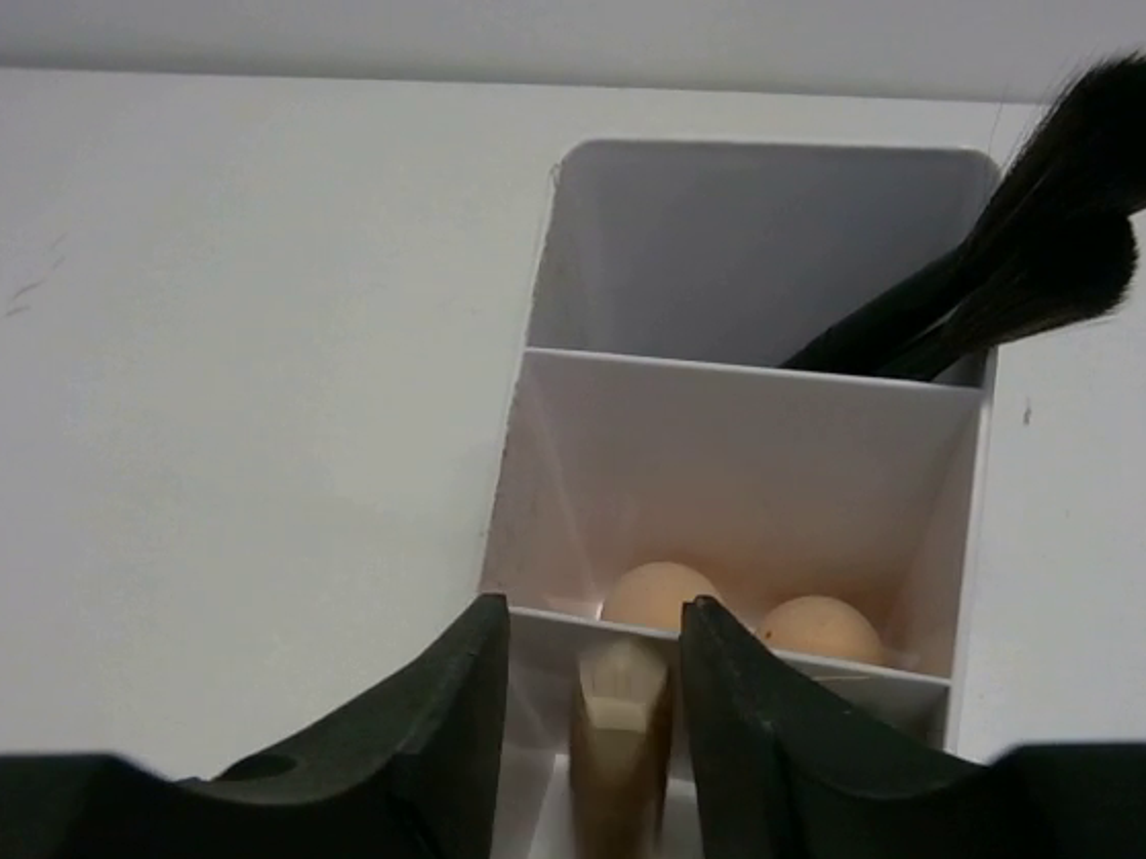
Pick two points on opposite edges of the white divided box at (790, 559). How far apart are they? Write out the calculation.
Real size: about 9.4 cm
Edge pixels: (493, 522), (965, 581)
Apparent size = sqrt((965 - 493)^2 + (581 - 522)^2) = 476 px
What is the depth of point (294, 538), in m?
0.293
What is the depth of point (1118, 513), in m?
0.260
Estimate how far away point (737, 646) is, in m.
0.118
